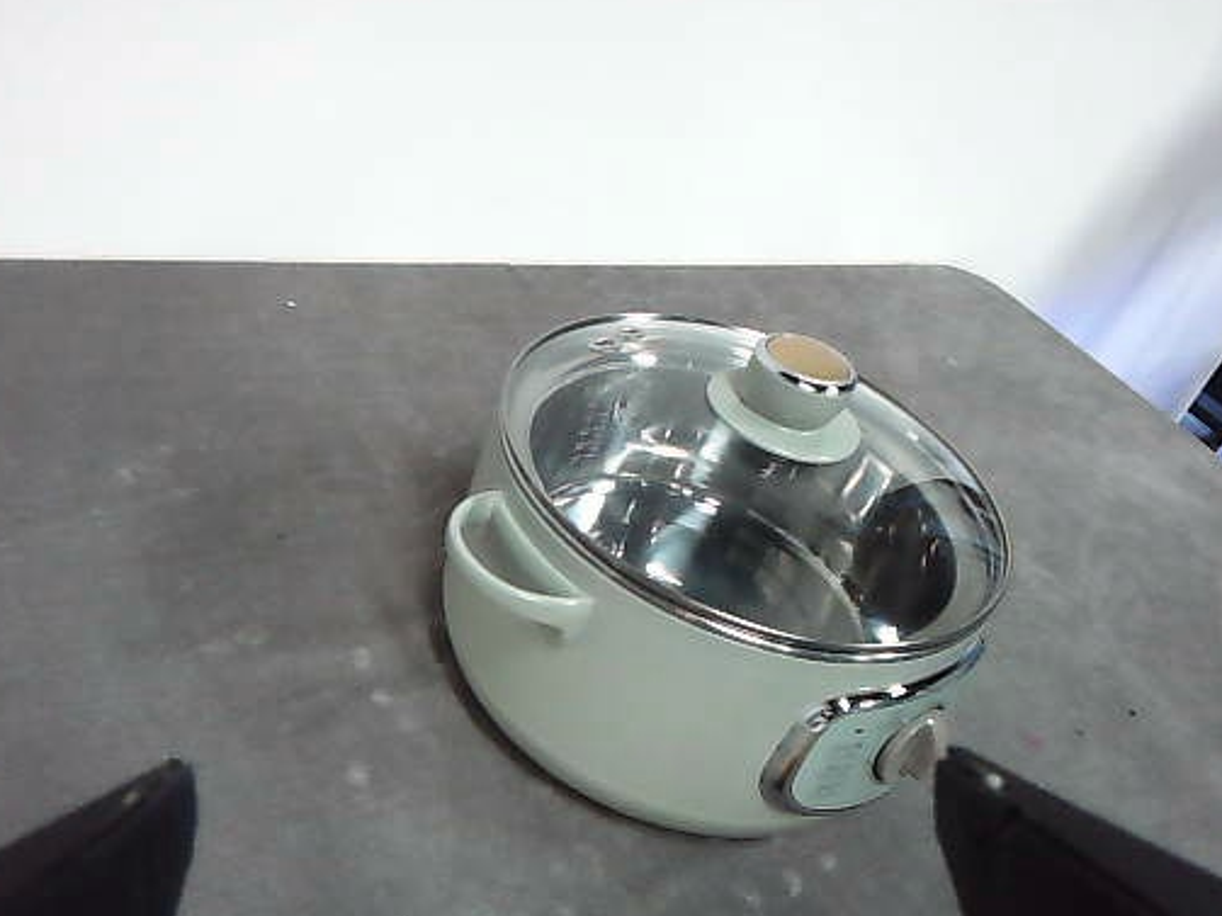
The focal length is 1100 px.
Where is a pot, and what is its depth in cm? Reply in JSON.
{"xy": [730, 572], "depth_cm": 59.0}
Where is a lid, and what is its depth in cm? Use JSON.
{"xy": [810, 540], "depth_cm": 59.9}
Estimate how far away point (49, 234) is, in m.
0.713
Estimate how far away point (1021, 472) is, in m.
0.848
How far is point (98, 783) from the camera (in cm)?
44.6
